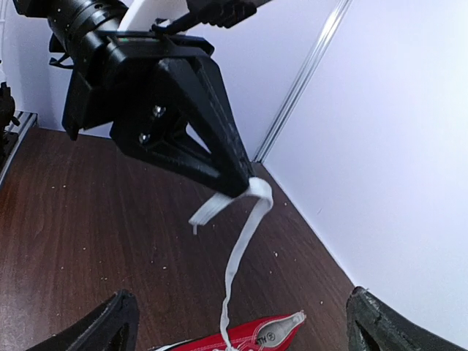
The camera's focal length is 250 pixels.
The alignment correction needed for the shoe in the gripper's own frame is 41 millimetres right and 210 millimetres down.
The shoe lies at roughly 273 millimetres from the camera.
